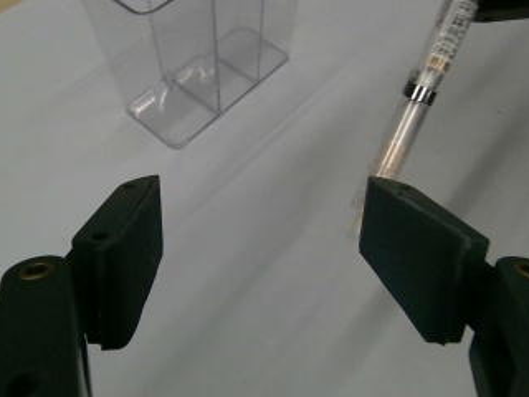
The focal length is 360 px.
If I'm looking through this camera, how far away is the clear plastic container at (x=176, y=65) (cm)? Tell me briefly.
Roughly 19.3 centimetres.
